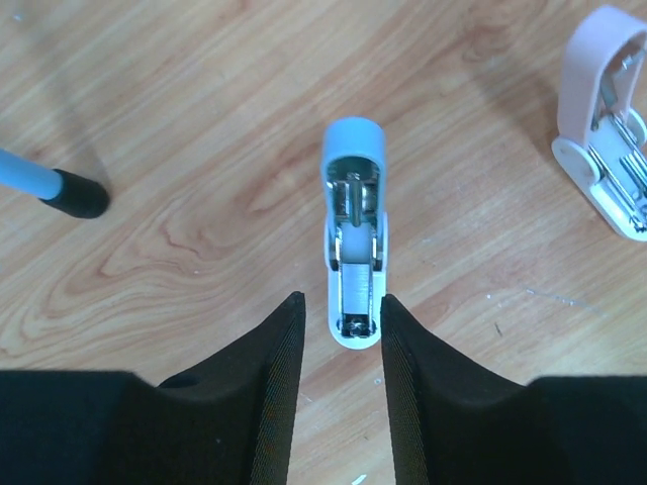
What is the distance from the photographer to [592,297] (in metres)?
0.20

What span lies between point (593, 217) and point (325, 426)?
0.17 meters

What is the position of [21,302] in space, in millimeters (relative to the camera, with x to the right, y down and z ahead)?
(-159, 32, 234)

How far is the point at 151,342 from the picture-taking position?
0.750 feet

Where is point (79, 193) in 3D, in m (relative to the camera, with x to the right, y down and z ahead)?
(-0.113, -0.023, 0.206)

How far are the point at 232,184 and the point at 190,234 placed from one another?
0.03 metres

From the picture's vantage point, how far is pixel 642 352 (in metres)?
0.20

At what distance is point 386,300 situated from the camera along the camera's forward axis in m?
0.14

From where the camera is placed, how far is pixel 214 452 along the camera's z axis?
5.5cm

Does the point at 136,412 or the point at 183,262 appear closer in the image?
the point at 136,412

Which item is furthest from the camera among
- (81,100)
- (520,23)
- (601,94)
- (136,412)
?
(81,100)

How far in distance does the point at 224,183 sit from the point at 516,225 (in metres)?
0.14

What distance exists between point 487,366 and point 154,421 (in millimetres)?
201

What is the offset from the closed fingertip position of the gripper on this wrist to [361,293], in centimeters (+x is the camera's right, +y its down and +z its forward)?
(1.1, 0.3, 5.0)

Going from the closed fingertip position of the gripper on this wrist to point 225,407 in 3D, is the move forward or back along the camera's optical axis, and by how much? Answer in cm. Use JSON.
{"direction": "back", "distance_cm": 9.7}

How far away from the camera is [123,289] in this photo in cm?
22.8

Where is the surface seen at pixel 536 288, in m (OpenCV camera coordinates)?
(0.103, 0.022, 0.205)

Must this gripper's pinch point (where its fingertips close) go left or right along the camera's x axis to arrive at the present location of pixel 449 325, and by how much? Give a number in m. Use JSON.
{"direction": "right", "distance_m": 0.056}

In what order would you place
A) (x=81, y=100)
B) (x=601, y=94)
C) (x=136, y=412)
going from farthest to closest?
(x=81, y=100), (x=601, y=94), (x=136, y=412)

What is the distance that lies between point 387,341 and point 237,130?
143 millimetres

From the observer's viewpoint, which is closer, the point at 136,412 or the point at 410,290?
the point at 136,412

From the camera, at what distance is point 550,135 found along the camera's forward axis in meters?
0.20

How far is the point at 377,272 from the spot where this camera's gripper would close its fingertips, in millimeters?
55

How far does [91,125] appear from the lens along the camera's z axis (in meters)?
0.22

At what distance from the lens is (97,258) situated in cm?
22.8

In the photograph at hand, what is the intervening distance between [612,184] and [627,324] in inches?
2.78
